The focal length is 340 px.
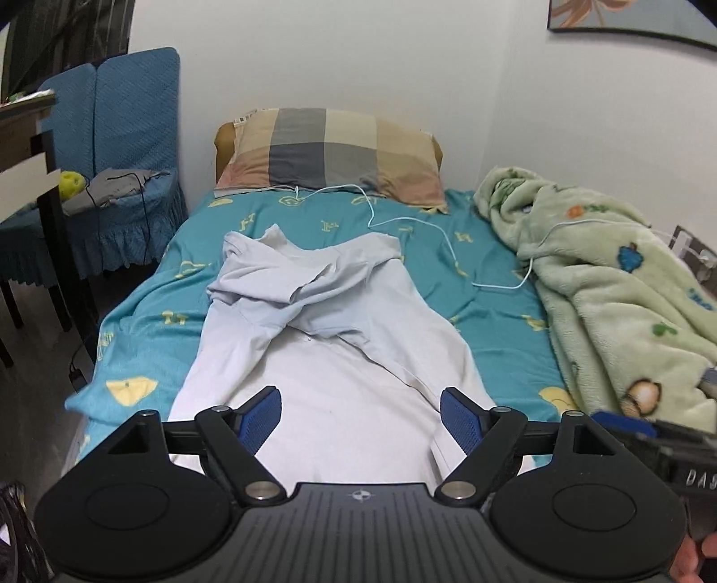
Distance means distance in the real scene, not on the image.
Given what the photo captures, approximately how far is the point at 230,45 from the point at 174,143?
44.7 centimetres

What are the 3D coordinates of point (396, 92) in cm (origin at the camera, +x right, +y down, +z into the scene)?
(13.8, -89.1, 113.7)

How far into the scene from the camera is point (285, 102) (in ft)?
3.535

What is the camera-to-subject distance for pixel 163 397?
1.010 ft

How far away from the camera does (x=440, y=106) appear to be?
120.3 centimetres

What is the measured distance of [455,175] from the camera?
4.577 ft

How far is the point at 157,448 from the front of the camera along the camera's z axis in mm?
69

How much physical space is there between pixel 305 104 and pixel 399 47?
17.84 inches

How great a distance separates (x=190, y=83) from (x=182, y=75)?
0.183 feet

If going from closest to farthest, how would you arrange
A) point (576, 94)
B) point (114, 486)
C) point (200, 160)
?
1. point (114, 486)
2. point (576, 94)
3. point (200, 160)

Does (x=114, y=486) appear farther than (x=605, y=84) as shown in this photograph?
No

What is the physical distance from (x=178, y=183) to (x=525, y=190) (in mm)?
1217

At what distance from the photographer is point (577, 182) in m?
0.891

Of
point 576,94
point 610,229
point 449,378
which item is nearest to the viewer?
point 449,378

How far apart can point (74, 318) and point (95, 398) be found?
1.859 feet

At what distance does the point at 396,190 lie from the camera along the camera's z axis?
100.1 cm

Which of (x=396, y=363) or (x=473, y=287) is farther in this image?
(x=473, y=287)

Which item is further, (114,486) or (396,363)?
(396,363)

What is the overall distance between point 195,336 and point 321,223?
0.433 m

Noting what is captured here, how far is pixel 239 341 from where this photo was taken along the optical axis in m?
0.356

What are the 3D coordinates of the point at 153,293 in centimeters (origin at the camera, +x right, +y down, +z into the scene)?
(-33.4, -3.3, 46.4)

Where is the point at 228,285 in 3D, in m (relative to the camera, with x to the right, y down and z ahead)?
(-0.177, -0.037, 0.419)

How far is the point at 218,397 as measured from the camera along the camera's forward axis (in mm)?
300
